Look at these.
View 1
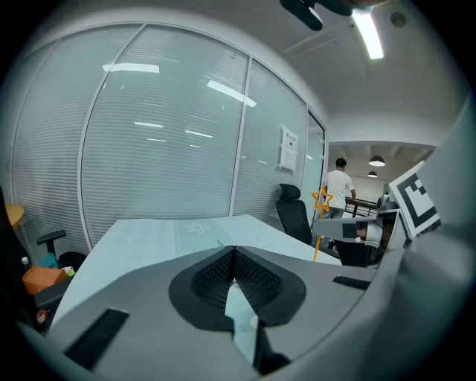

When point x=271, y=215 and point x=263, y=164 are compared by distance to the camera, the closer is point x=263, y=164.
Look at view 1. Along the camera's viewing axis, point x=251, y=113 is 880 millimetres out.
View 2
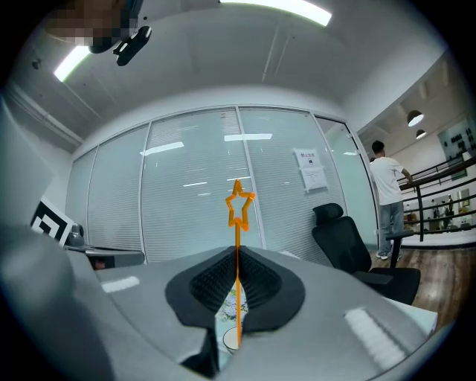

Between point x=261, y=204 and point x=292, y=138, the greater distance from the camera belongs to point x=292, y=138.
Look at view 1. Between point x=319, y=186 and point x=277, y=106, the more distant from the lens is point x=319, y=186.
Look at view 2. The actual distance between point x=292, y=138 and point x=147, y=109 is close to 1993 millimetres.
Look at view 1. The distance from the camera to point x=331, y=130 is 1818 millimetres.
